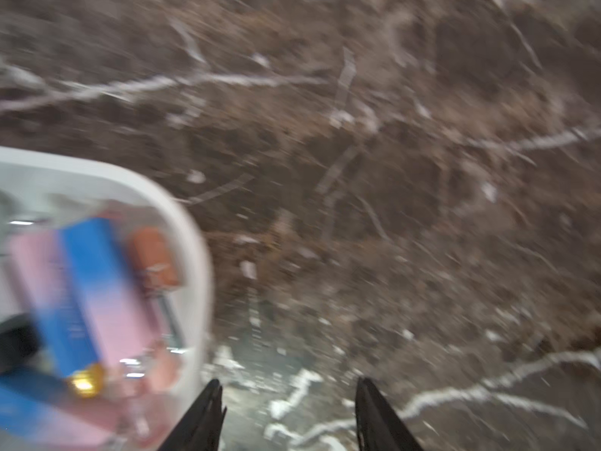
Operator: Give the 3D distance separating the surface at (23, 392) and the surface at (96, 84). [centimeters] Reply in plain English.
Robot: Roughly 17.5 cm.
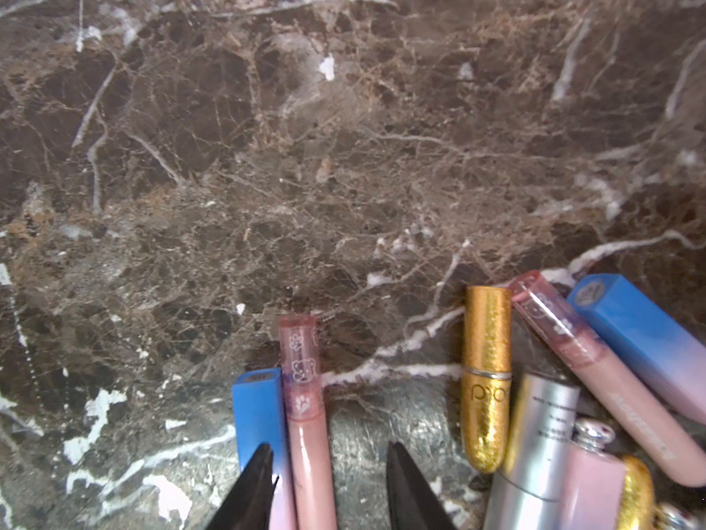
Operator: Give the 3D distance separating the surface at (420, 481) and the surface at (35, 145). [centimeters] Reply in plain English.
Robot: Roughly 21.7 cm.
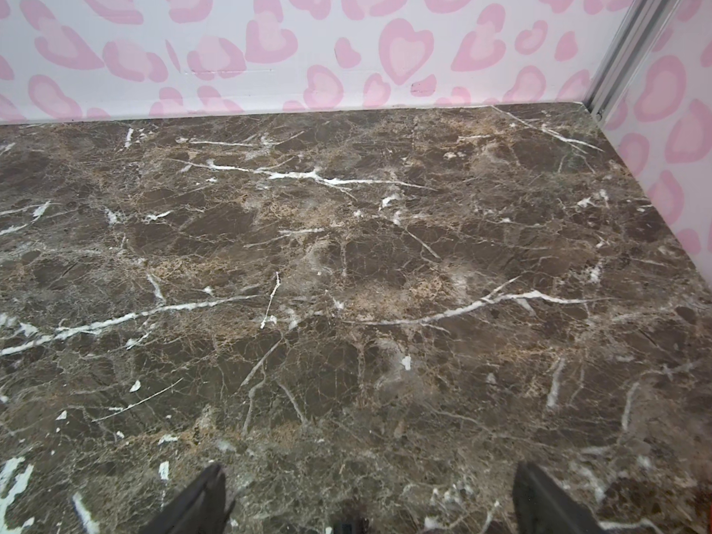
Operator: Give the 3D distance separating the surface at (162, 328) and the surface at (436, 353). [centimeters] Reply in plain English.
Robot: Roughly 23.9 cm.
